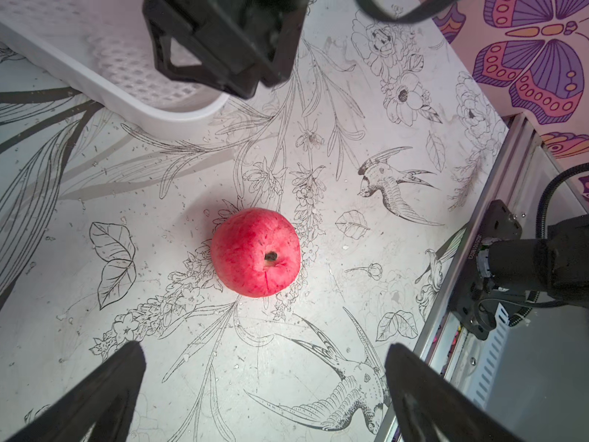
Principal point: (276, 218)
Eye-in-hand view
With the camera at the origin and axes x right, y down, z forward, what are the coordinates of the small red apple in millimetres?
-8, 23, 177
